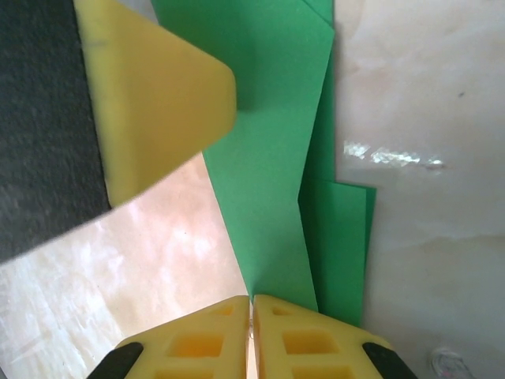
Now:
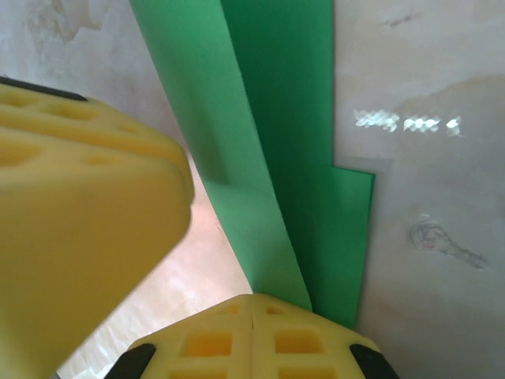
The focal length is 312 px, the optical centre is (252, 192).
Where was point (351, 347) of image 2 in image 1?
on the gripper
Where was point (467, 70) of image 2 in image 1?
[497, 226]
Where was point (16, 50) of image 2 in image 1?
hidden
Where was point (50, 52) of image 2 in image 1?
hidden
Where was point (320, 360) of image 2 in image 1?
on the gripper
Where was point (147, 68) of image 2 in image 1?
hidden
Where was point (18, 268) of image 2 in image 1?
out of view
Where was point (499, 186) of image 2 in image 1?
out of view
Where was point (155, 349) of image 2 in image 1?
on the gripper
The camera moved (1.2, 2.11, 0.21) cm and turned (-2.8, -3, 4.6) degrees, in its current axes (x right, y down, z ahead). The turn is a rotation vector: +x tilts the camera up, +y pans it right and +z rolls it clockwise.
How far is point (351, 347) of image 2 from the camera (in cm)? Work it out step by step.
In image 1: it moves with the camera, so can't triangulate
Depth by eye ≈ 6.2 cm
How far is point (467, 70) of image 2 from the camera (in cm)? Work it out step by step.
In image 1: (497, 226)
Lens distortion: small
Corrected for the turn = (497, 226) rotated by (2.8, 3, -4.6) degrees = (525, 191)
Disparity in y = 191 - 70 = 121 px
Pixels from centre = 191 - 192 = -1 px
Depth = (focal length × move down - pixels from centre × move ahead) / disparity = (312 × 2.11 - (-1) × 0.21) / 121 = (658.32 - (-0.21)) / 121 = 658.53 / 121 = 5.4 cm
